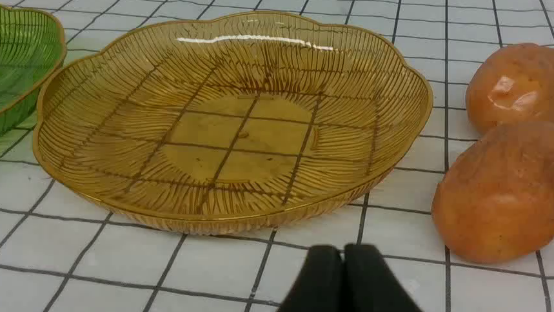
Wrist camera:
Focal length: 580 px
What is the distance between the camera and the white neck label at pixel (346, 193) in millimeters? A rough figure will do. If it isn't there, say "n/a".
n/a
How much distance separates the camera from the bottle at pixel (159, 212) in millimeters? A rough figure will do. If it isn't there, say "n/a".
n/a
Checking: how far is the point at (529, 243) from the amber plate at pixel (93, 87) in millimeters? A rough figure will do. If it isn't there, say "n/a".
around 319 millimeters
